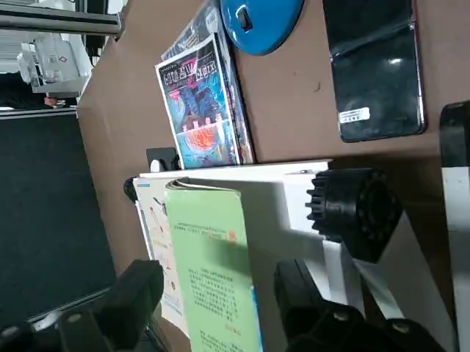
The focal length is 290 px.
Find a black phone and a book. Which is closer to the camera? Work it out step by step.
Black phone: at (372, 33), depth ≈ 23.3 cm
Book: at (189, 76), depth ≈ 45.5 cm
Depths: 23.3 < 45.5
Closer to the camera: black phone
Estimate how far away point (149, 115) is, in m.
0.722
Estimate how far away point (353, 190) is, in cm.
13.6
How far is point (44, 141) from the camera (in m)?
1.681
